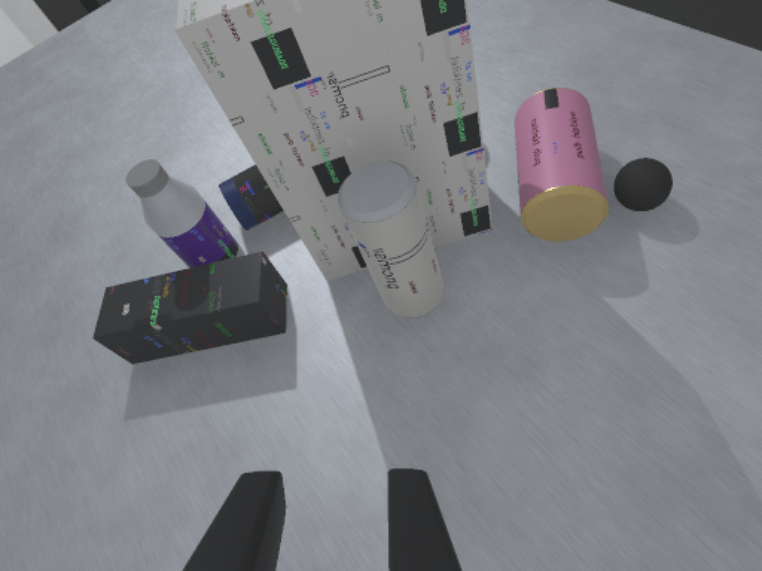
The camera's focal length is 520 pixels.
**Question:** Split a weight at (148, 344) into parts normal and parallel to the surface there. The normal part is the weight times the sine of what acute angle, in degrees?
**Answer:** 0

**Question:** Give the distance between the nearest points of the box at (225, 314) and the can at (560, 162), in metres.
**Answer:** 0.215

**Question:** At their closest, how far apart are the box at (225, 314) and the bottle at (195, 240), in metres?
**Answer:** 0.018

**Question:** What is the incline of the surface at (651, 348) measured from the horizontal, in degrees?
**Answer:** 0

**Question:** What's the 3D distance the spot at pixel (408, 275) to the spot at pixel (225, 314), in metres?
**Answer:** 0.156

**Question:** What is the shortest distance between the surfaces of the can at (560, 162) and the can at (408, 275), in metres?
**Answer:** 0.076

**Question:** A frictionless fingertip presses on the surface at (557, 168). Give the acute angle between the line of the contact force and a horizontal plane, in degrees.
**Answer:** 83

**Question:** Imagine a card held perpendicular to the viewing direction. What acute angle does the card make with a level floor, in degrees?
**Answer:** 36

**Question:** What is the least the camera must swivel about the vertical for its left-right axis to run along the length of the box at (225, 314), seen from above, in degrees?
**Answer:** 5

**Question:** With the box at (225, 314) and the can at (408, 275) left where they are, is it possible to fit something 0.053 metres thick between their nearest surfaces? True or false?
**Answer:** True

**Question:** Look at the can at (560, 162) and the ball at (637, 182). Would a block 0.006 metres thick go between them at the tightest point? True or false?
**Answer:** True

